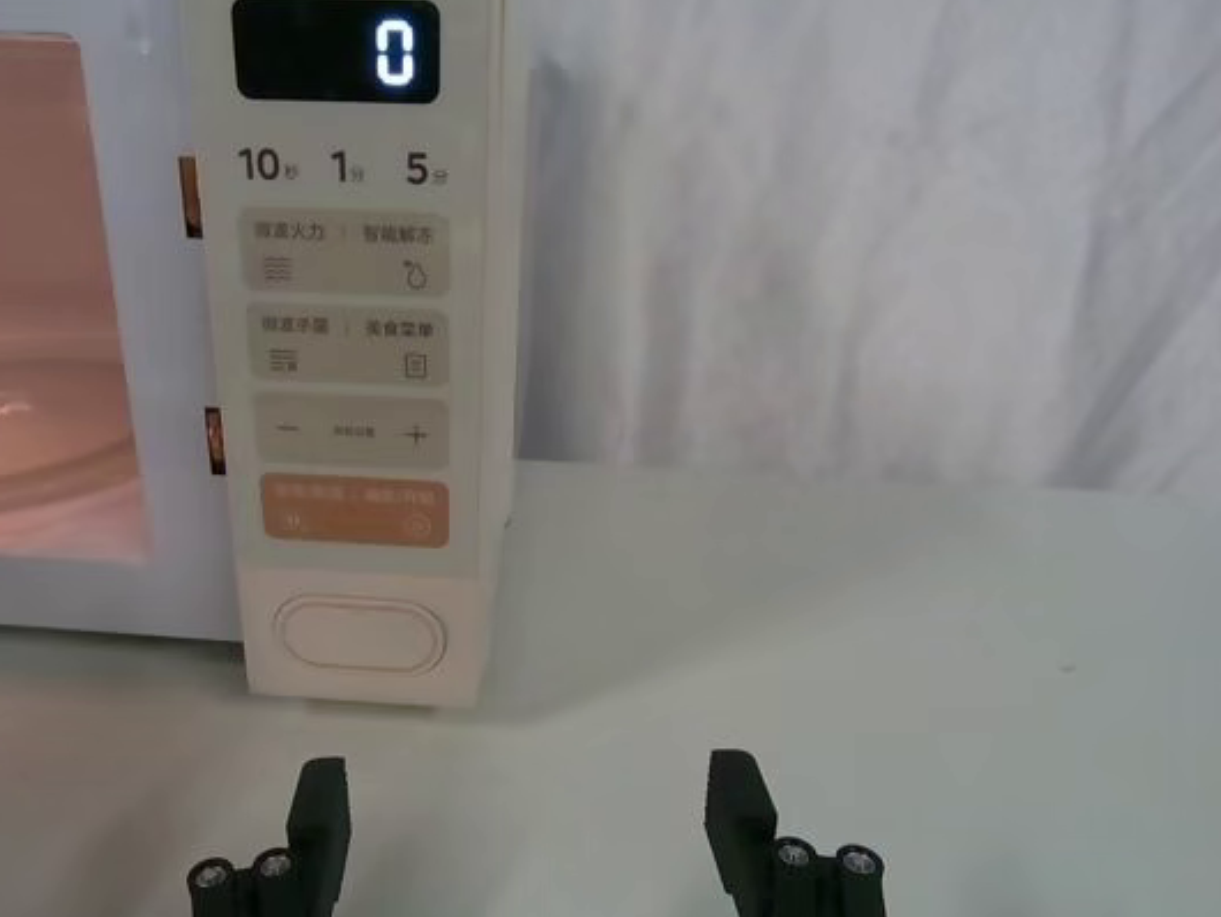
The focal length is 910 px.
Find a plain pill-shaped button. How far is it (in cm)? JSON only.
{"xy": [360, 634], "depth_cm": 30.2}
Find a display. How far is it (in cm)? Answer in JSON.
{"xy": [337, 51], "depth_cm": 22.8}
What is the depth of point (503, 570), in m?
0.426
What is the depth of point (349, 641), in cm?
30.4
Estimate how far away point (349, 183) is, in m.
0.242
